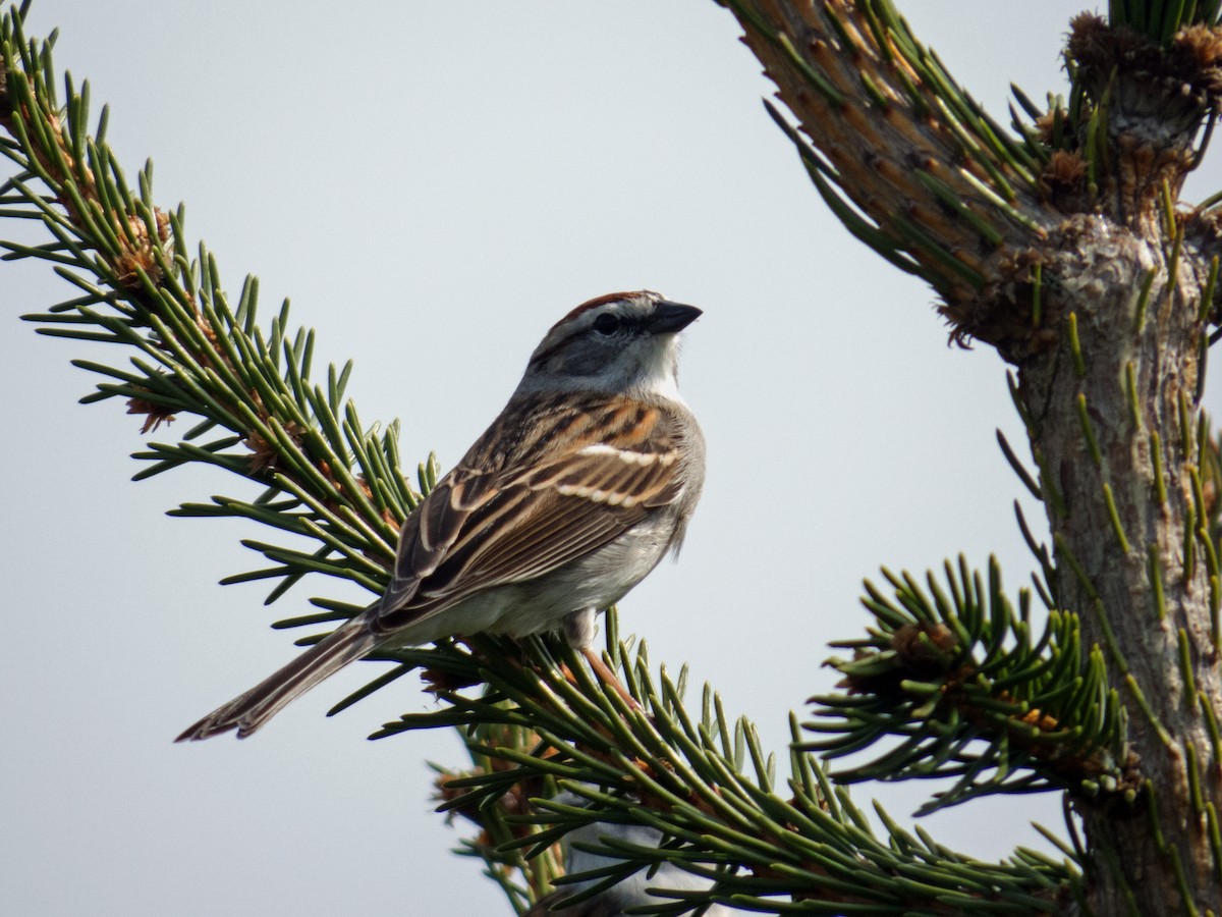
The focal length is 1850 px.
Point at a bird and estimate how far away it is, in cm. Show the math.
Position in the image: (536, 506)
Edges: (179, 741), (701, 312)
Apparent size = √((701 − 179)² + (741 − 312)²) = 676 px
Real size ≈ 12.8 cm
Distance = focal length × real size ÷ apparent size = 1850 × 12.8 ÷ 676 = 35.0 cm
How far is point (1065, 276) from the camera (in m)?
0.23
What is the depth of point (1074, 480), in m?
0.23
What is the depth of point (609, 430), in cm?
37.7
